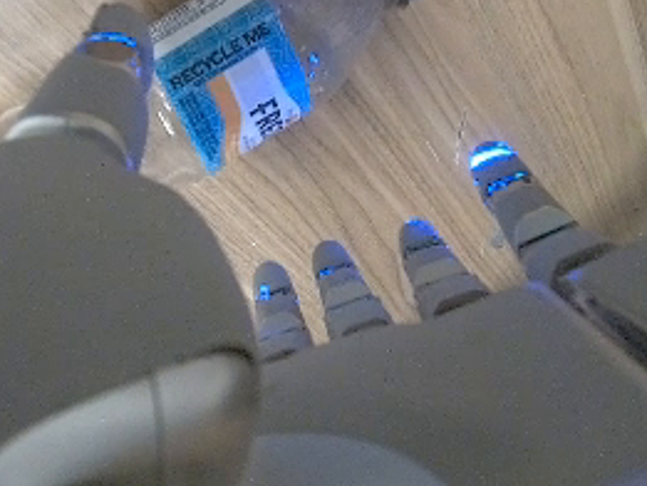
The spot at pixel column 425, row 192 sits 15 inches from the camera.
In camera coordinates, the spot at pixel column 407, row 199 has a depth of 15 inches.
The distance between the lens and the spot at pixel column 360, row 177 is 14 inches.
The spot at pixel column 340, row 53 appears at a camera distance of 9 inches.
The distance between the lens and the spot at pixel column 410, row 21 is 12 inches.
